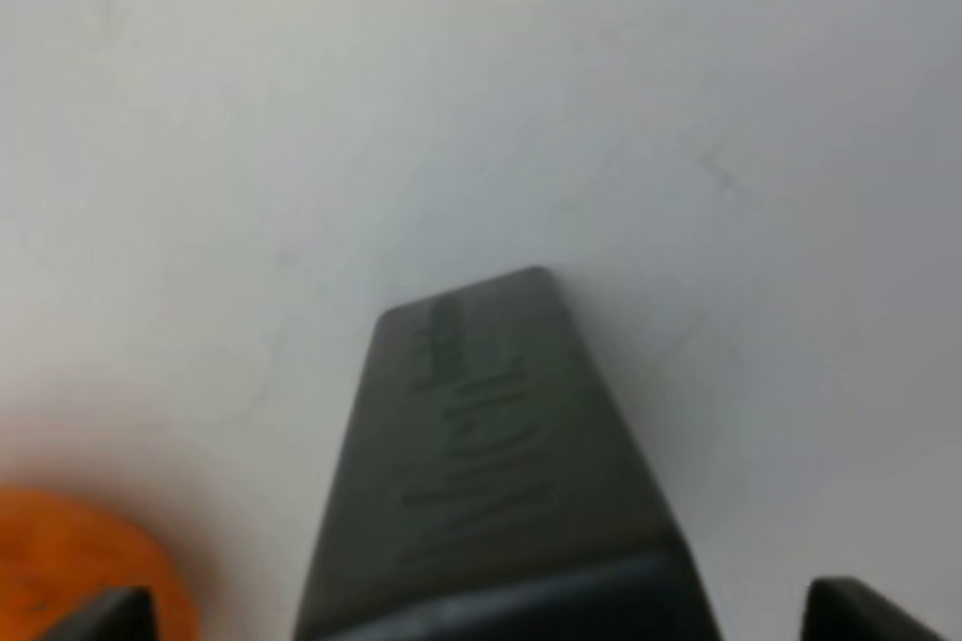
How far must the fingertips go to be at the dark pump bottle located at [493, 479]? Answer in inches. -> That's about 1.4 inches.
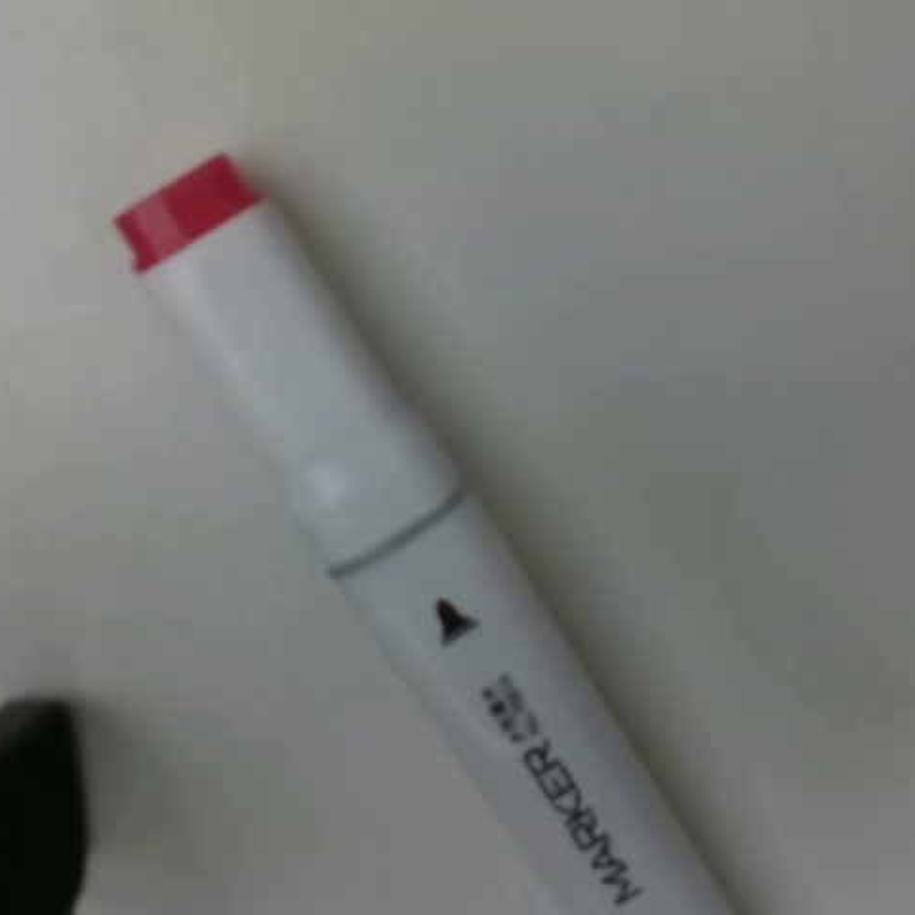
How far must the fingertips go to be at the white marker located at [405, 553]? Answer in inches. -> That's about 1.1 inches.
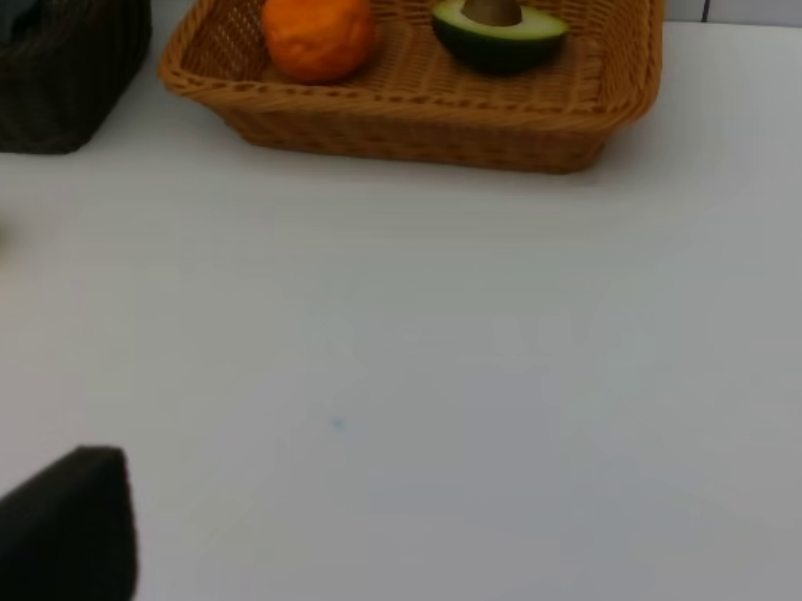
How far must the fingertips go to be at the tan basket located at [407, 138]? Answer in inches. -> That's about 17.0 inches.
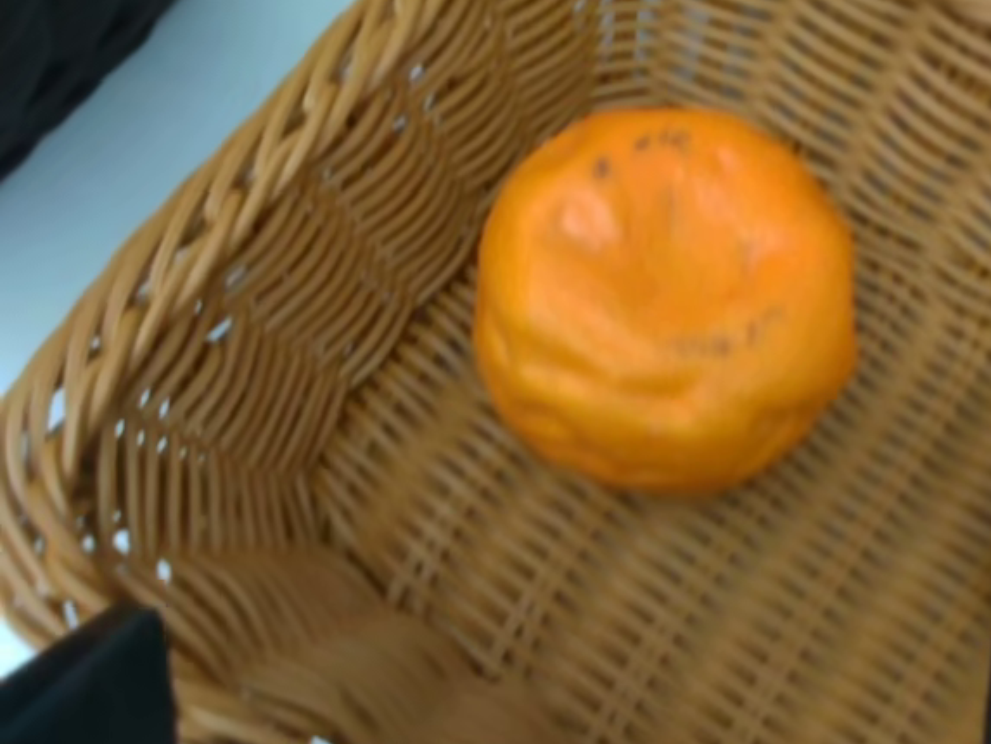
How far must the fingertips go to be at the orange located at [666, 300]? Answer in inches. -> That's about 2.7 inches.
